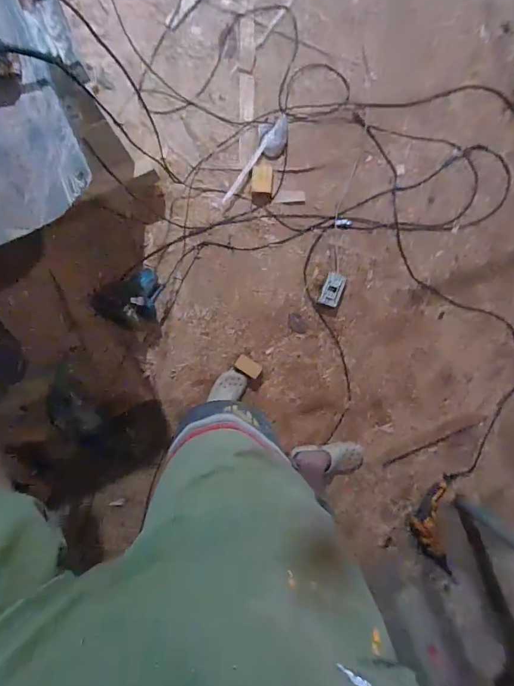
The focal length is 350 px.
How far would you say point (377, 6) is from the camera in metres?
1.31

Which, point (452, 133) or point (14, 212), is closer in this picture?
point (14, 212)

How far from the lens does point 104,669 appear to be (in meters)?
0.16

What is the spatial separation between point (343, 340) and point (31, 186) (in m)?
1.08

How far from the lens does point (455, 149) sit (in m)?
1.30

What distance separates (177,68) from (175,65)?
12 mm

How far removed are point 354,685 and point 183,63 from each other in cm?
167.4

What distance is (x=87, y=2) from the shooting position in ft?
4.03

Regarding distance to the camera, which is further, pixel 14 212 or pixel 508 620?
pixel 508 620

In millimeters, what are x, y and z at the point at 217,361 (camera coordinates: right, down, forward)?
(-155, 72, 1349)

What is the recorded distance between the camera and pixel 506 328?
1.33 meters

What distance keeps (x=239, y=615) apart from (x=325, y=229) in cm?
129.3

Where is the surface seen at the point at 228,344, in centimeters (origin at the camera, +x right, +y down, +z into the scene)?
(-11.6, 0.5, 135.6)

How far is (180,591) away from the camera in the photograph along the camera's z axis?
0.744 ft

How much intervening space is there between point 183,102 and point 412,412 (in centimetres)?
144.1

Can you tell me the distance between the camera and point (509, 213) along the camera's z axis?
1.33m

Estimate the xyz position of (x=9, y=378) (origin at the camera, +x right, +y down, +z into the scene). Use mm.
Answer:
(-780, 110, 1061)

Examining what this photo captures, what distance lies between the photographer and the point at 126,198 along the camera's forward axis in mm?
1204

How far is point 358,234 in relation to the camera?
1.34m

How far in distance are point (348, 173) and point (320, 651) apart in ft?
4.56
